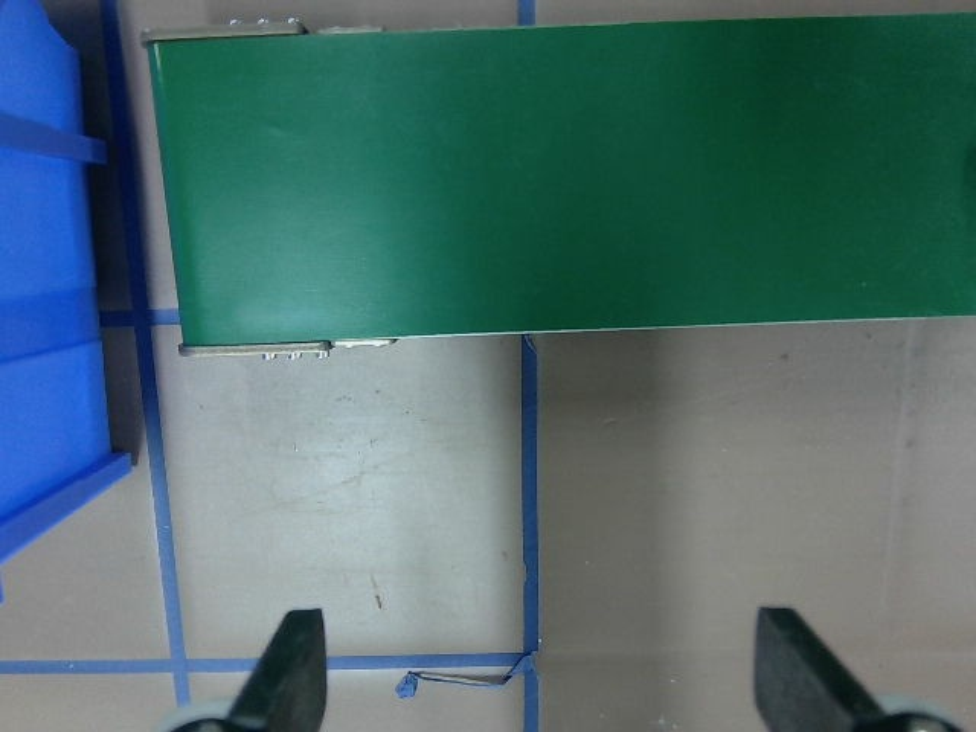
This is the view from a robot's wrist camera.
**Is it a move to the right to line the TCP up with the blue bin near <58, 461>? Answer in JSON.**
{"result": false}

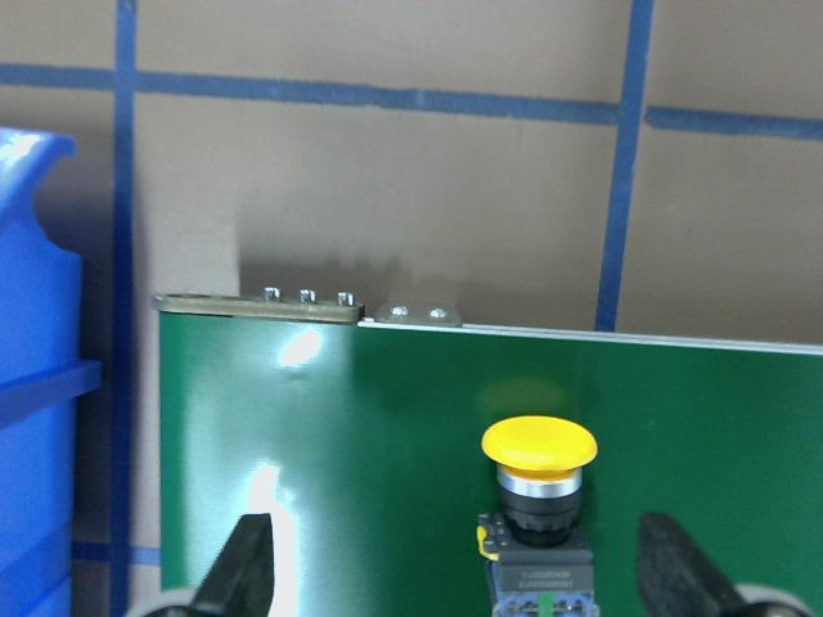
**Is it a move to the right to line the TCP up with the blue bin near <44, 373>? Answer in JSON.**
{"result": false}

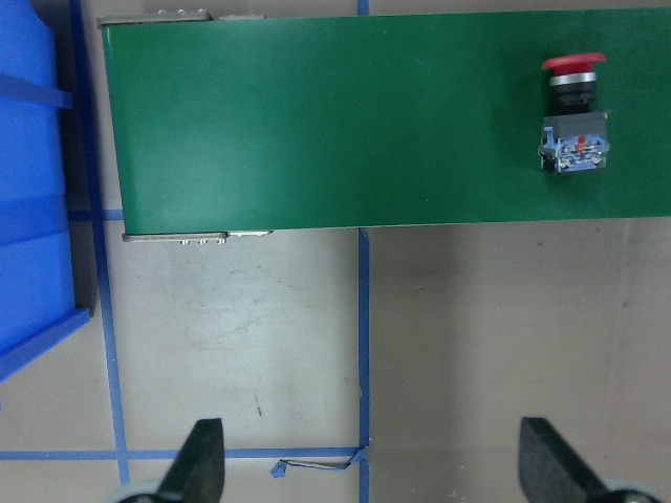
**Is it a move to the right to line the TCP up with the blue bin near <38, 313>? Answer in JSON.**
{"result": false}

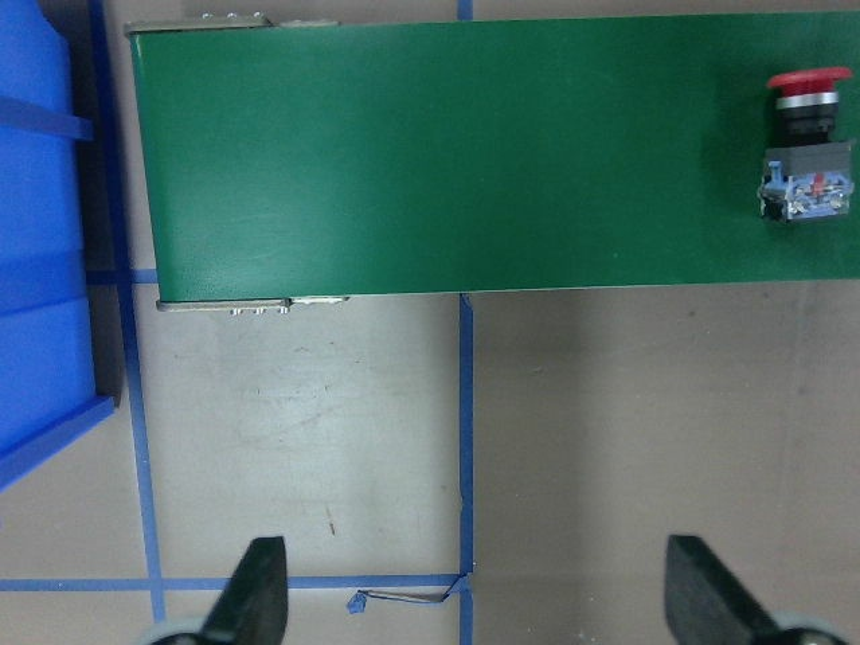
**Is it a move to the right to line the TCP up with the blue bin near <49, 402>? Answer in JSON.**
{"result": false}

